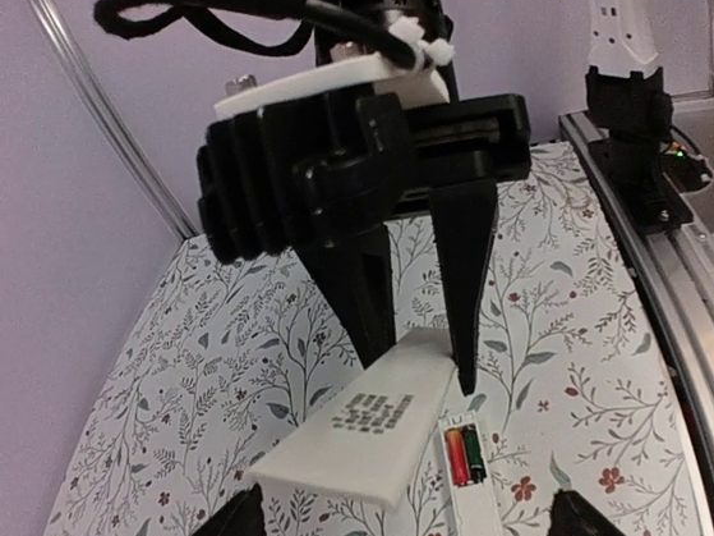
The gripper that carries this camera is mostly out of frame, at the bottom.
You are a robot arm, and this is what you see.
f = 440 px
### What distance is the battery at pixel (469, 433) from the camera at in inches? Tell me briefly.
Close to 12.0 inches.

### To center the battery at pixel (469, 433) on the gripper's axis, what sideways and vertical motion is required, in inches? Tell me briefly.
It's 1.8 inches right and 5.3 inches down.

